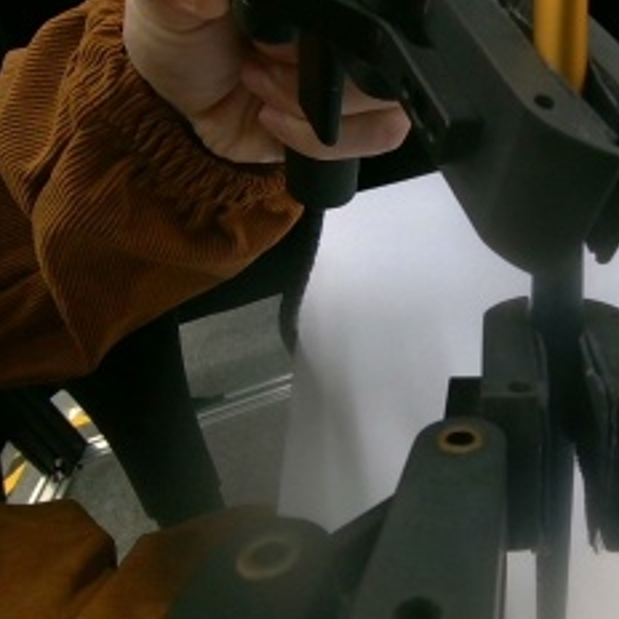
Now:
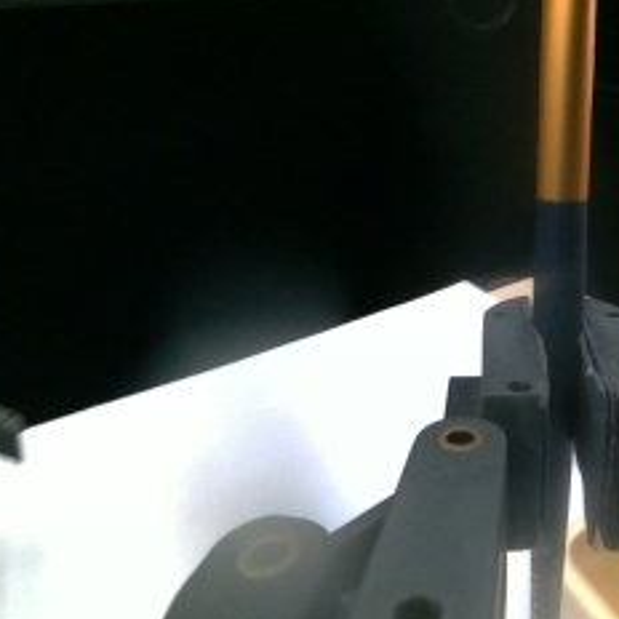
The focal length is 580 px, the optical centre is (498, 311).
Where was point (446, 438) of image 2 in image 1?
on the gripper
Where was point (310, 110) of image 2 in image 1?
out of view
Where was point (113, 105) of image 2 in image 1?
out of view
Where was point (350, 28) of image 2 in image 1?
out of view
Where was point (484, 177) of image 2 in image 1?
out of view
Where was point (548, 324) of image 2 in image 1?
on the gripper
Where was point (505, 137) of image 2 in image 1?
out of view
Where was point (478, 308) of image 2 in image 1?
out of view
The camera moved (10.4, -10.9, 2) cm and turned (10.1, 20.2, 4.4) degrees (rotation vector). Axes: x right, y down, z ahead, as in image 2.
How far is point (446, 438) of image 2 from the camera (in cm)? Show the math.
Match in image 1: it moves with the camera, so can't triangulate
Depth ≈ 7.2 cm
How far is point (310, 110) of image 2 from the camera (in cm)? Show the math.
Match in image 1: out of view, so can't triangulate
Depth ≈ 82.2 cm
